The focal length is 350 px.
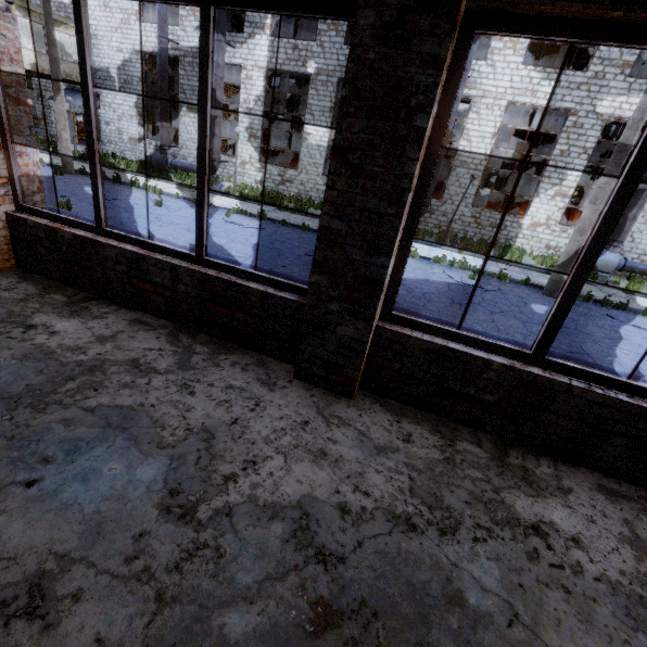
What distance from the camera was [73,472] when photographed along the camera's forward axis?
2.06 metres

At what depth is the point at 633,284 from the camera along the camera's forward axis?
1560 cm

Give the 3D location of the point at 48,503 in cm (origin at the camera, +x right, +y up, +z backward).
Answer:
(-151, -98, -188)

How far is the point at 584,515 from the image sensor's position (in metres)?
2.52

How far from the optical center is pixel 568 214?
21044 millimetres

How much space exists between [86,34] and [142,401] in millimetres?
3284

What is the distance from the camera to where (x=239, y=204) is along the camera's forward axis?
17644 millimetres

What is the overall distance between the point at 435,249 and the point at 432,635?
16.1 m

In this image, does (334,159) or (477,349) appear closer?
(334,159)

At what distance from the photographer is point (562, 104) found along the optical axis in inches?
667

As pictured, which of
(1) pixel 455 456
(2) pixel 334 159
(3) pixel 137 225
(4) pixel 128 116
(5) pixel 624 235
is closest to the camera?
(2) pixel 334 159

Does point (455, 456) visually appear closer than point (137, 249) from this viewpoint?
Yes

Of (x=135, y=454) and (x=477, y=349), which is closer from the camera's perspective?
(x=135, y=454)

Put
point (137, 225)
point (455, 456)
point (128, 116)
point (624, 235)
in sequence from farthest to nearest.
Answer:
point (128, 116), point (624, 235), point (137, 225), point (455, 456)

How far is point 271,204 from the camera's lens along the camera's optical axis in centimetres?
1922

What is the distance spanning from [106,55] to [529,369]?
105 feet

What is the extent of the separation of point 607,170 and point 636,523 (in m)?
11.8

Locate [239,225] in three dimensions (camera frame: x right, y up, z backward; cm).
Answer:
(-329, 383, -1340)

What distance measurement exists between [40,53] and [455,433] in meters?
30.6

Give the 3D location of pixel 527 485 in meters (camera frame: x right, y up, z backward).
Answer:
(1.52, -1.22, -2.66)

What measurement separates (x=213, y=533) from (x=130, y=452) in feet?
2.65

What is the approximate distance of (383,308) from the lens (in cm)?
310

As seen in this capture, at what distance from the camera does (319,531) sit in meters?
2.04
